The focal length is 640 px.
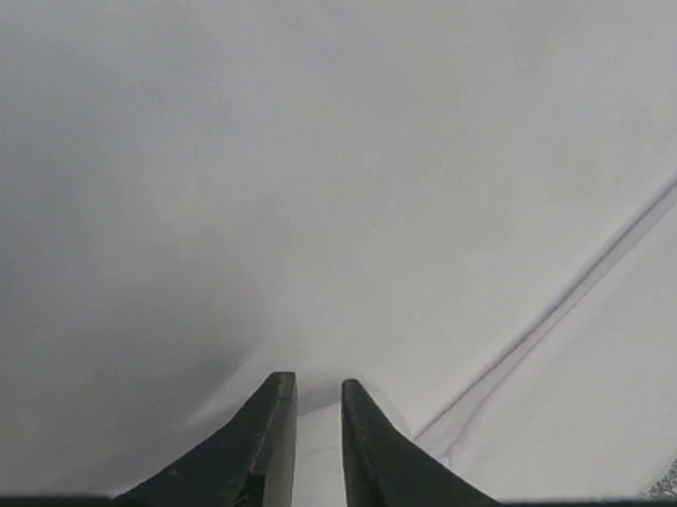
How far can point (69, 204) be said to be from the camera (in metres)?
0.145

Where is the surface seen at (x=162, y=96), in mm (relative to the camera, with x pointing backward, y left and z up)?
(-147, 40, 35)

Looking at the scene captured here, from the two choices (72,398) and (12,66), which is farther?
(72,398)

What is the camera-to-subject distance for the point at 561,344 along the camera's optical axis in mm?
219

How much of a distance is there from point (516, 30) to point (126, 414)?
146 millimetres

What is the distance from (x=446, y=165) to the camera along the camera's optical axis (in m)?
0.181

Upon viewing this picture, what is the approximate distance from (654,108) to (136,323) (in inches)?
6.65

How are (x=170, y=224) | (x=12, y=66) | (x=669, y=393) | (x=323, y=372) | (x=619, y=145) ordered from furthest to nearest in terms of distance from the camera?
(x=669, y=393), (x=619, y=145), (x=323, y=372), (x=170, y=224), (x=12, y=66)

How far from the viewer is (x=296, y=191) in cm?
16.6

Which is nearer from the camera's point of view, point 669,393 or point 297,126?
point 297,126

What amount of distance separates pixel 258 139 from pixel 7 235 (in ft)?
0.203

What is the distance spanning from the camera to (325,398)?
186 millimetres

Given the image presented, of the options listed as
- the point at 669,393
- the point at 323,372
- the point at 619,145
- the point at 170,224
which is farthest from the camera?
the point at 669,393

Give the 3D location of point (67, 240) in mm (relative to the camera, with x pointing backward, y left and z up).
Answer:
(-147, 63, 3)

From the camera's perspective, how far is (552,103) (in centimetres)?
19.0

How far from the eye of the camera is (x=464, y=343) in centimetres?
20.2

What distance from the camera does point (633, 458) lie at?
254 millimetres

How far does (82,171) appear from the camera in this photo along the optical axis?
145mm

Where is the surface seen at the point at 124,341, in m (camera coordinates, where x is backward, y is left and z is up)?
(-0.158, 0.054, -0.022)

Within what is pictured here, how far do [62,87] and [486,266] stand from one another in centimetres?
12.6

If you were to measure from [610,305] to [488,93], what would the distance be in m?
0.092

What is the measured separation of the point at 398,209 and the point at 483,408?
7.9cm

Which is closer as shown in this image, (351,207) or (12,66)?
(12,66)
